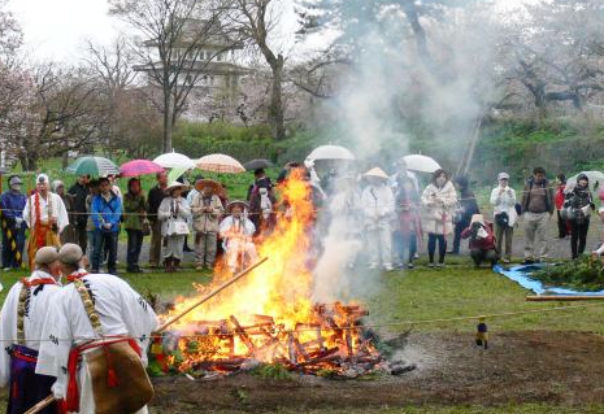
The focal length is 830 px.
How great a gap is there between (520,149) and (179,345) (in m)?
23.2

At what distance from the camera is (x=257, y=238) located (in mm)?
13382

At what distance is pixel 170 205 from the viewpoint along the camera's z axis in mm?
15535

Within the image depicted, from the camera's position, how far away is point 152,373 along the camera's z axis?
27.8ft

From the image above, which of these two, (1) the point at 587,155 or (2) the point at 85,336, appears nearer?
(2) the point at 85,336

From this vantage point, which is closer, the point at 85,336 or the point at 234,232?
the point at 85,336

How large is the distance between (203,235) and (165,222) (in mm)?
766

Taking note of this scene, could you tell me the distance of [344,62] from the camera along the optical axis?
20.0 metres

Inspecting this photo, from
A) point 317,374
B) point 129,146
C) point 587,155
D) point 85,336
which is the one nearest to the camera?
point 85,336

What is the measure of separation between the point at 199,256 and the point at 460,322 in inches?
254

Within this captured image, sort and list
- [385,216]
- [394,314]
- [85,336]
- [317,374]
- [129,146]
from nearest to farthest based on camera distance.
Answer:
1. [85,336]
2. [317,374]
3. [394,314]
4. [385,216]
5. [129,146]

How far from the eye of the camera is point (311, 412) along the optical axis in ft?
24.5

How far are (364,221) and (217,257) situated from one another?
284cm

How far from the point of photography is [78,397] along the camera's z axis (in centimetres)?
546

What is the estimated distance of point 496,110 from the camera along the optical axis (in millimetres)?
30760

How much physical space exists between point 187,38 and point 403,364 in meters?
31.0

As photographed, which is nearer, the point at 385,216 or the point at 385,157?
the point at 385,216

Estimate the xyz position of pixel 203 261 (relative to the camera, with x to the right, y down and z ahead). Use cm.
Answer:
(-189, 104, 1591)

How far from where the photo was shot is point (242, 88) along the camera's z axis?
167 feet

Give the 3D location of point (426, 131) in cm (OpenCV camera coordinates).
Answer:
(398, -240, 2641)

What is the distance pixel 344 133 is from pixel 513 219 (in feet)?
25.5

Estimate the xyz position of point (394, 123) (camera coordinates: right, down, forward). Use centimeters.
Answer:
(261, -235, 2340)

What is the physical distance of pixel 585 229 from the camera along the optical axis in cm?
1629
